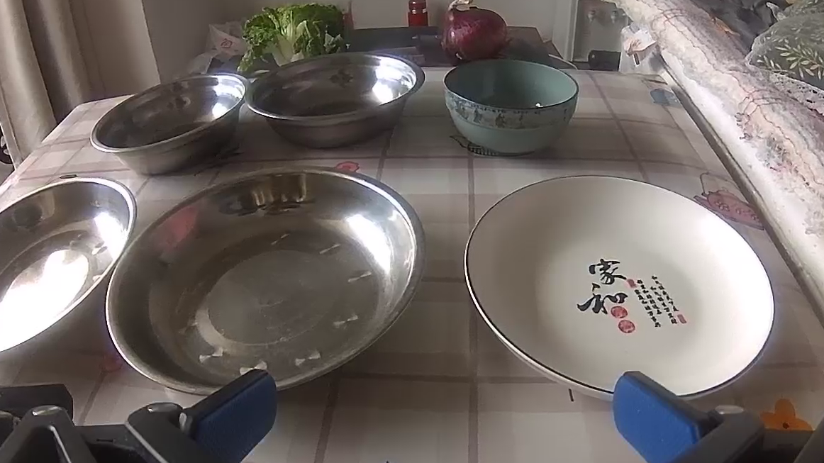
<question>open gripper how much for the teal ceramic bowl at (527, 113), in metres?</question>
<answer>0.105 m</answer>
